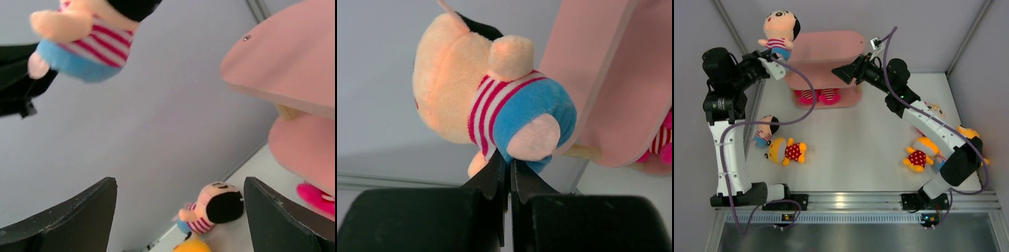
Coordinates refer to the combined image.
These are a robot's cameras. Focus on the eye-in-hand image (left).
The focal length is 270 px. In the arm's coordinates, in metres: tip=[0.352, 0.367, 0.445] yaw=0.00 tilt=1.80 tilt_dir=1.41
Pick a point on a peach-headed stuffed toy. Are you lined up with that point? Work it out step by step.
Peach-headed stuffed toy: at (97, 17)
Spot straight below the gripper: (236, 246)
Gap right in the picture ≈ -0.028 m
Gap up in the picture ≈ 0.141 m
Picture right, in the arm's axes = (cos(yaw), sin(yaw)) = (cos(0.00), sin(0.00)) = (1.000, 0.000)
Picture up, in the arm's axes = (-sin(yaw), cos(yaw)) = (0.000, 1.000)
Move = gap right · picture right + gap up · picture up = -0.028 · (1.000, 0.000) + 0.141 · (0.000, 1.000) = (-0.028, 0.141) m
Target = tip + move = (0.352, 0.367) + (-0.028, 0.141) = (0.324, 0.508) m
Length of the move = √((-0.028)² + 0.141²) = 0.144 m
Lined up (within 0.02 m)? 0.144 ≥ 0.02, so no
